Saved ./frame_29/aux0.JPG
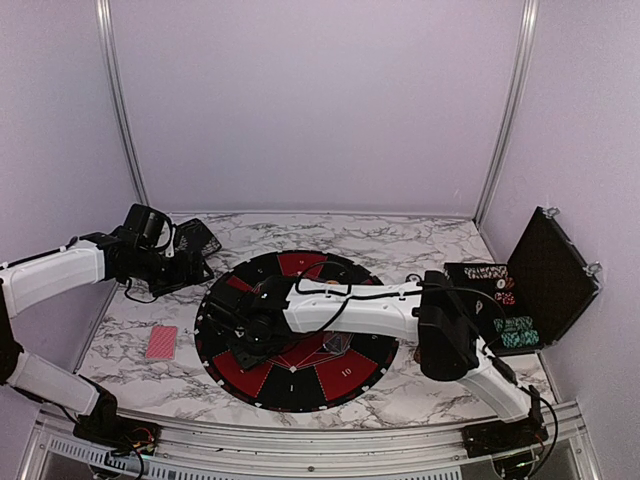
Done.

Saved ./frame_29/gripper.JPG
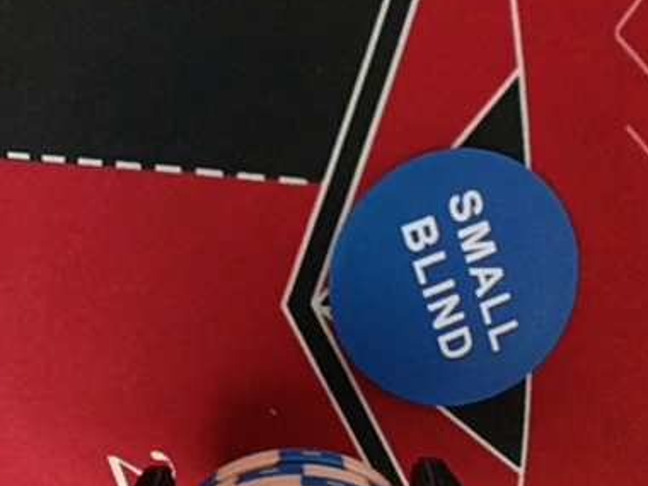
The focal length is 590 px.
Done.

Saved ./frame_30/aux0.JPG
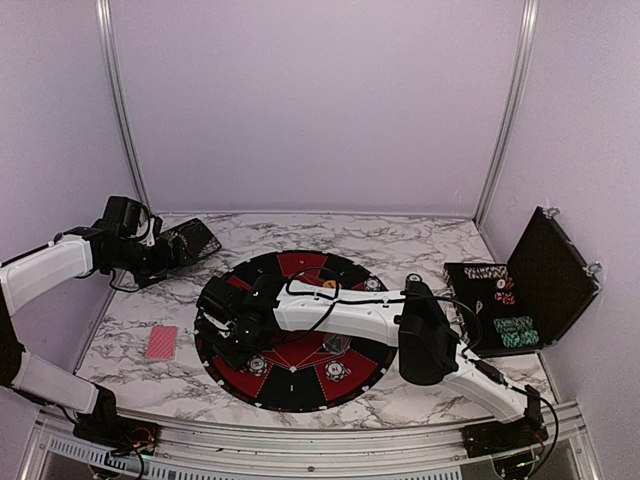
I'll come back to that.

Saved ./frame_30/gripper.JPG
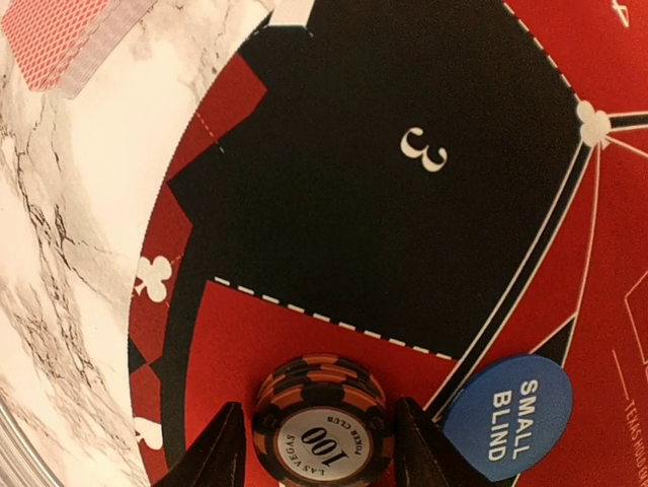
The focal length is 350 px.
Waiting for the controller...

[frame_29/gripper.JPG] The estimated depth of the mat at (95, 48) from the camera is 10.0 cm.
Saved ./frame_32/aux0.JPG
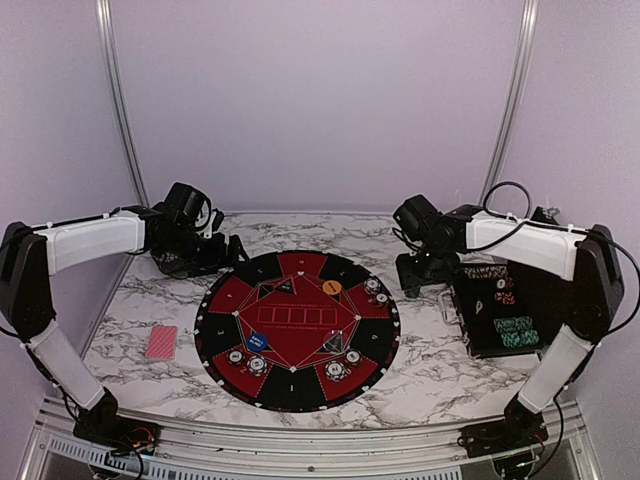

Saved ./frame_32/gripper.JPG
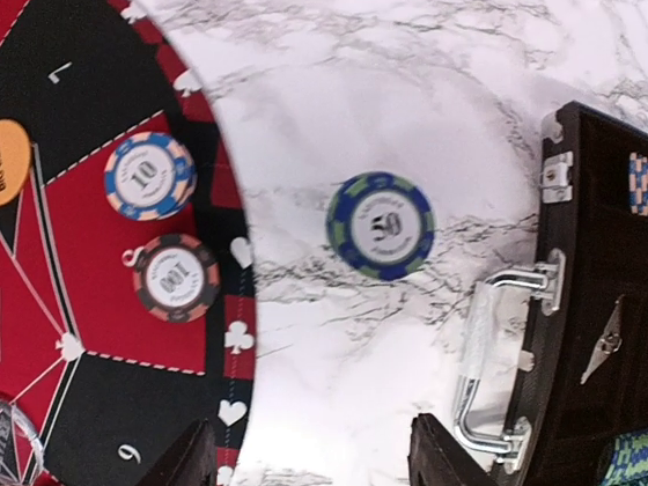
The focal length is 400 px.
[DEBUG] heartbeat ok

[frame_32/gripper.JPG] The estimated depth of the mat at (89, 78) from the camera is 17.8 cm.
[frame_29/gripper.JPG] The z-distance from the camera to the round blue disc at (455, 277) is 10.6 cm.
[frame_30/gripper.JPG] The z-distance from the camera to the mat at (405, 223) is 9.4 cm.
